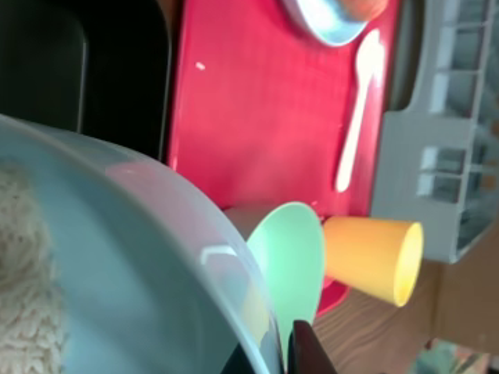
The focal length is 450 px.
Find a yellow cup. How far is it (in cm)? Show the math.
Location: (373, 245)
Opposite edges: (367, 292), (374, 219)
Span in the image = √((374 - 367)² + (292 - 219)²) = 73 px
Actual span ≈ 6.4 cm
Distance from the camera = focal length · actual span / span in the image = 450 · 6.4 / 73 = 39.5 cm
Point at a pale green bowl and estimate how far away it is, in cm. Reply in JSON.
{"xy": [280, 230], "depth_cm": 31.3}
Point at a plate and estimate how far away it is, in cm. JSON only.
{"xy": [315, 9], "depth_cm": 34.3}
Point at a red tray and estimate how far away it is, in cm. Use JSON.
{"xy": [265, 85], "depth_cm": 31.1}
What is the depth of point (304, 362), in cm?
7.3
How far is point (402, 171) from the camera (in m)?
0.524
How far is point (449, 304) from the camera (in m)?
1.047
